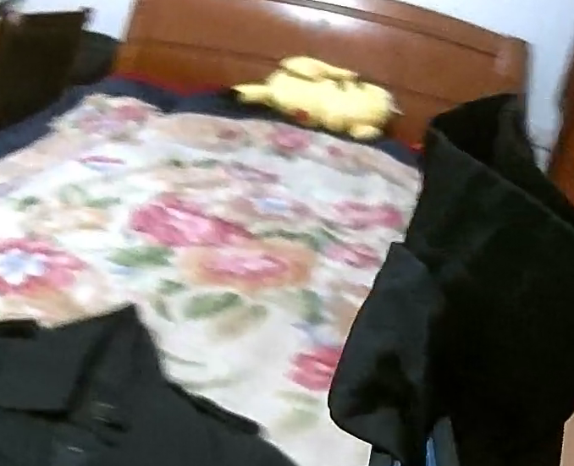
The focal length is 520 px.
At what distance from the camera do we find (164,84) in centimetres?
180.5

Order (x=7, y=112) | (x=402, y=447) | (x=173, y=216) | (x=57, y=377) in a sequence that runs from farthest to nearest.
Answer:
(x=7, y=112) → (x=173, y=216) → (x=57, y=377) → (x=402, y=447)

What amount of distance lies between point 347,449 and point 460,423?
425mm

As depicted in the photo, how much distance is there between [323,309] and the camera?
0.755 m

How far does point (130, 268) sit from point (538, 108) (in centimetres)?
158.7

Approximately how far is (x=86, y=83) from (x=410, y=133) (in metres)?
1.148

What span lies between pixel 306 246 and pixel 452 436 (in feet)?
2.838

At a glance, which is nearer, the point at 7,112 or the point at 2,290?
the point at 2,290

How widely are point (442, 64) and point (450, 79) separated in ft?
0.202

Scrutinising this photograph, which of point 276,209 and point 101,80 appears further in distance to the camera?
point 101,80

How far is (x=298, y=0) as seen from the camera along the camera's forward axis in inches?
67.75

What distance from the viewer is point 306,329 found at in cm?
69.9

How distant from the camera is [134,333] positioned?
0.578 m

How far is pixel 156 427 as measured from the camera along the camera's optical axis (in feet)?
1.526

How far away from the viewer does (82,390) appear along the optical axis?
1.651 ft

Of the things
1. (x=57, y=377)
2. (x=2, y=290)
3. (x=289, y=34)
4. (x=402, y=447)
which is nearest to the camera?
(x=402, y=447)

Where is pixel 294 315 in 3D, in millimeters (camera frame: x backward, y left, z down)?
(-725, -9, 115)

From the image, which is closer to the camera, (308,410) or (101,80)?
(308,410)

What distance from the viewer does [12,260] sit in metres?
0.734

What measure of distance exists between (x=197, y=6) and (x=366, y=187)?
3.272ft

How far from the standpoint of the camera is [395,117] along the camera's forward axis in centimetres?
170.9

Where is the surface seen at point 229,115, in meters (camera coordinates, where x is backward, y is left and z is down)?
(-1.564, 0.185, -0.357)

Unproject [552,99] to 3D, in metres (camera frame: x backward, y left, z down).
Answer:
(-1.715, -0.953, -0.526)
